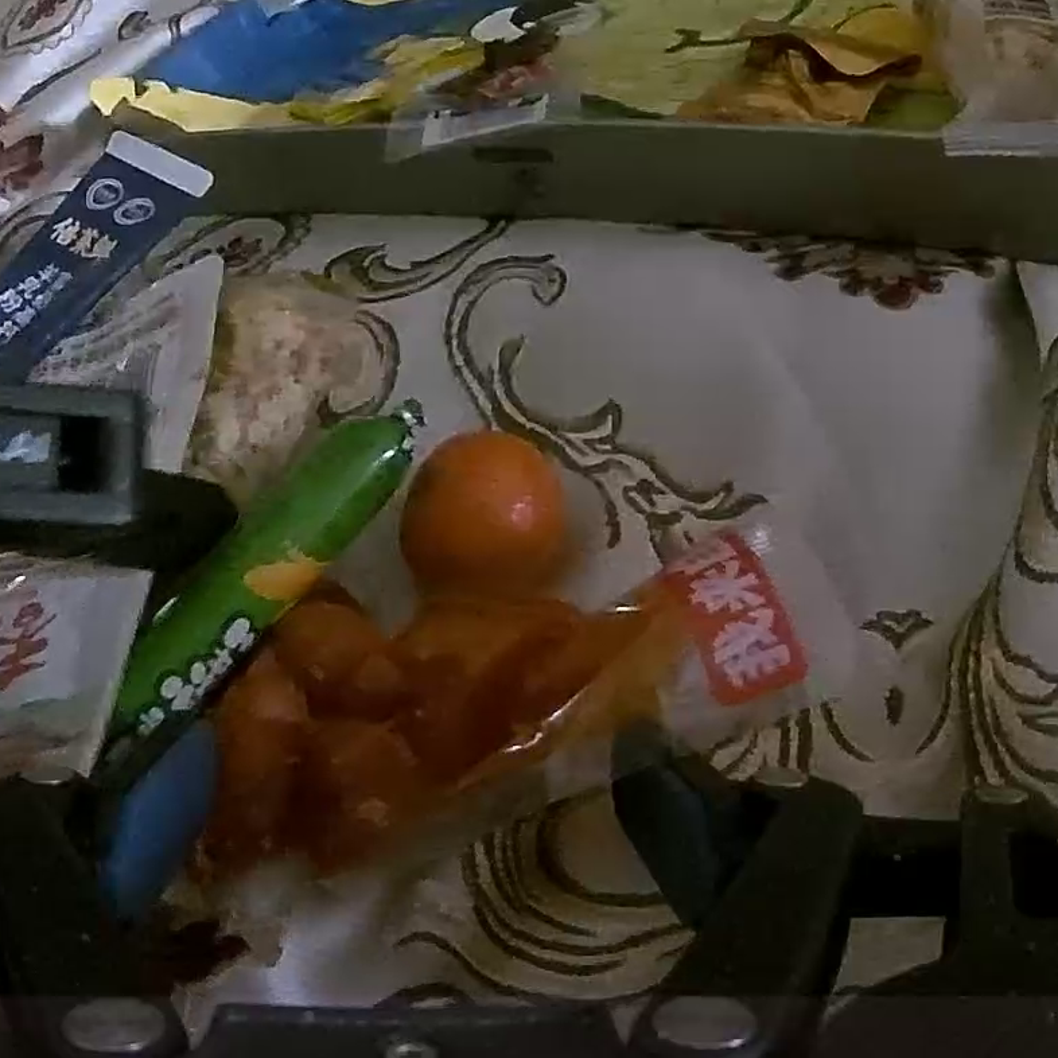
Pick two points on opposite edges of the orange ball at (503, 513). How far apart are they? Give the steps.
True span ≈ 3.3 cm
Edge pixels: (401, 513), (568, 513)
Apparent span = 568 - 401 = 167 px
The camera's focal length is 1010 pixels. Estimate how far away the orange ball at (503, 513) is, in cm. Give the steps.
Depth = focal length × true span / apparent span = 1010 × 3.3 / 167 = 20.0 cm
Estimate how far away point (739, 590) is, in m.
0.14
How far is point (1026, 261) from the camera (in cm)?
20.4
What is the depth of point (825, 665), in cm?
17.1
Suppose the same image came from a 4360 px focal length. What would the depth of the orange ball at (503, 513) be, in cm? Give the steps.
Depth = focal length × true span / apparent span = 4360 × 3.3 / 167 = 86.2 cm
